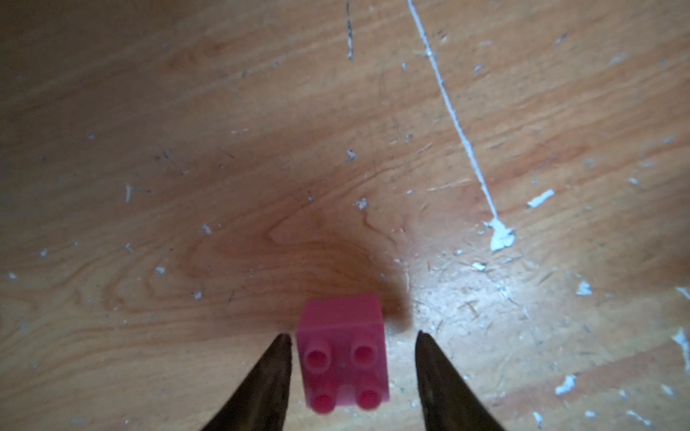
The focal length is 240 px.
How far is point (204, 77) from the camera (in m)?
0.090
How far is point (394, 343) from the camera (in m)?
0.109
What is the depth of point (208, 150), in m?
0.094
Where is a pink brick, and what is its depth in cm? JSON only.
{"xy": [341, 343], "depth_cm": 8.6}
